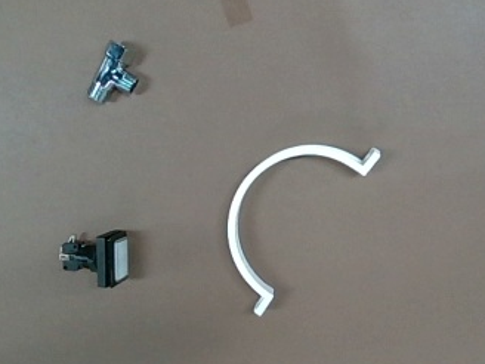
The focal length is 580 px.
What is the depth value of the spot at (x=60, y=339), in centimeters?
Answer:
60.5 centimeters
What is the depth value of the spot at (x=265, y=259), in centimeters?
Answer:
57.5 centimeters
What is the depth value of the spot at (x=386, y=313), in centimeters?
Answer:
57.2 centimeters
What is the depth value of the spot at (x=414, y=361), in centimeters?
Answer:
57.6 centimeters
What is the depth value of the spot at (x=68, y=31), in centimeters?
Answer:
56.4 centimeters
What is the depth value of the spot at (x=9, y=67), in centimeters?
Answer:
57.4 centimeters
